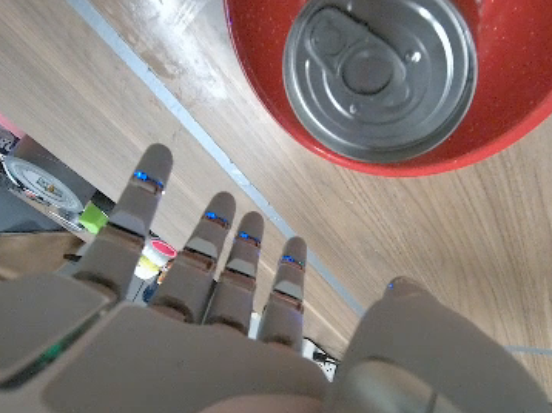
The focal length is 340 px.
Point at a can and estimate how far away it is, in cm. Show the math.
Location: (381, 47)
Opposite edges: (284, 67), (475, 67)
Apparent span = 475 - 284 = 191 px
Real span ≈ 6.6 cm
Distance = focal length × real span / apparent span = 340 × 6.6 / 191 = 11.7 cm
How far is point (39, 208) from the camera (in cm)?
103.3
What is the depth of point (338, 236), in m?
0.398
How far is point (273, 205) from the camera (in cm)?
38.9
